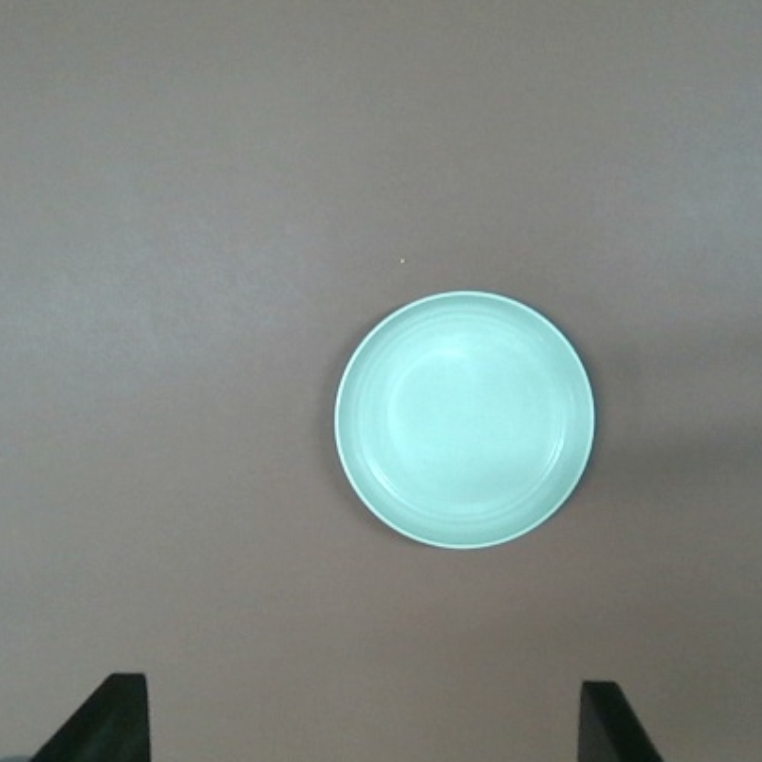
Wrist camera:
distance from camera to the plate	530 mm
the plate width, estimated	183 mm
